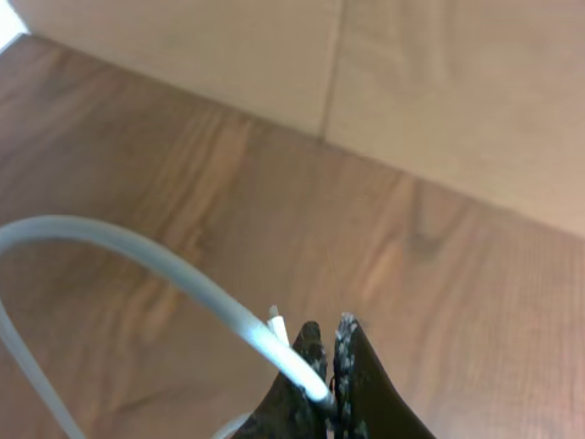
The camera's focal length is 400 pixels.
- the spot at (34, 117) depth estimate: 19 in.
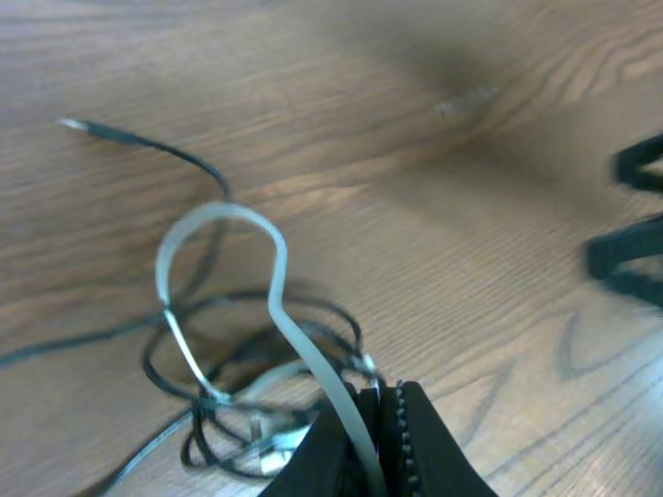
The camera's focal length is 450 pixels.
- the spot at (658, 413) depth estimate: 14 in.
